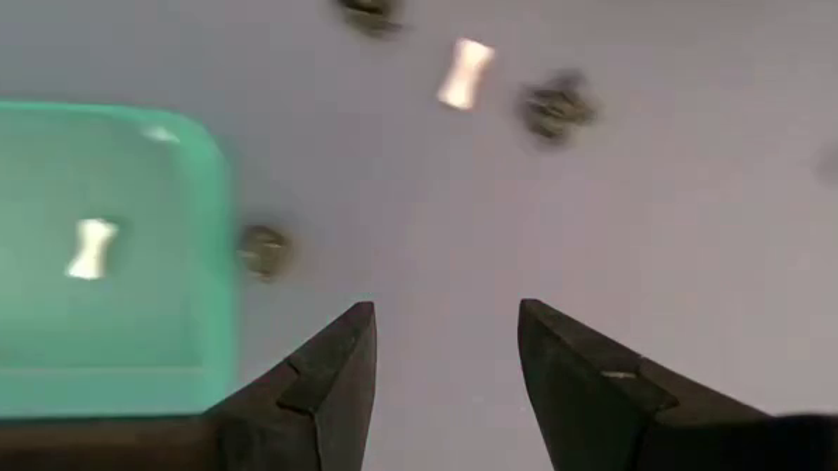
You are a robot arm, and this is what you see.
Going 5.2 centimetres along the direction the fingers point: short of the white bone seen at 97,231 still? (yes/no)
Yes.

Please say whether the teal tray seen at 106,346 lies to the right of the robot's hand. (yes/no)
No.

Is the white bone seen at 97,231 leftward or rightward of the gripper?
Left, as far as I can tell.

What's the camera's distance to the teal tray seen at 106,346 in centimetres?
About 19.6 centimetres from the camera.

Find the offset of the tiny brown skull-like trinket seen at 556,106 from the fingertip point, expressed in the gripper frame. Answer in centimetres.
Roughly 5.1 centimetres right, 4.6 centimetres up and 9.7 centimetres forward.

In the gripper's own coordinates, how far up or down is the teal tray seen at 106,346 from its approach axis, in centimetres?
The TCP, moving up or down in the gripper's frame to center on the teal tray seen at 106,346, needs to go 5.1 centimetres down.

